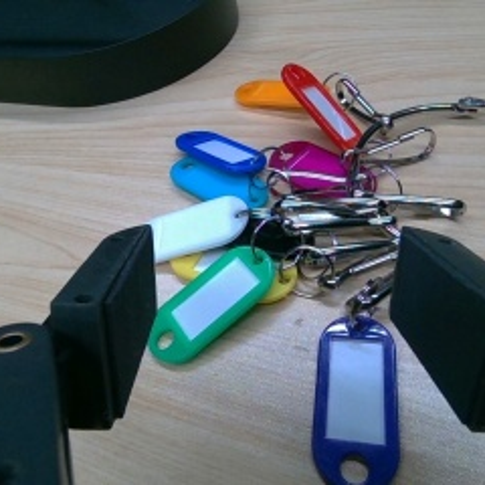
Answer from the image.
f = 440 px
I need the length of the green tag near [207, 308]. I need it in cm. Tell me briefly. around 4.8 centimetres
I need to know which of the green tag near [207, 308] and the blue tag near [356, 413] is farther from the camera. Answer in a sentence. I'd go with the green tag.
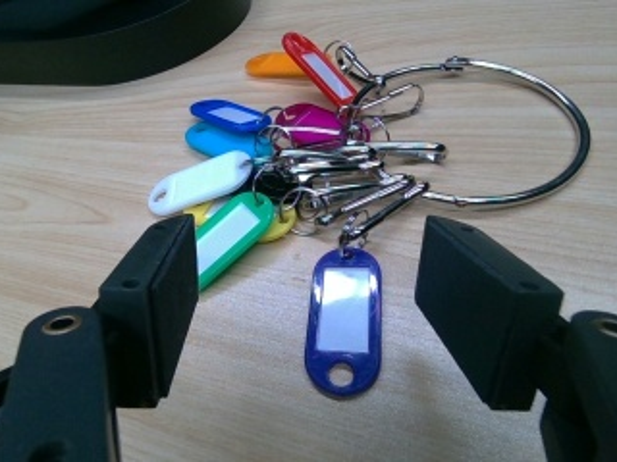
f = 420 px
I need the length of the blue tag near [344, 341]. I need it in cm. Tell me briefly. around 4.6 centimetres
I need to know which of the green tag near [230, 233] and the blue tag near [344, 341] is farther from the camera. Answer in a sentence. I'd go with the green tag.
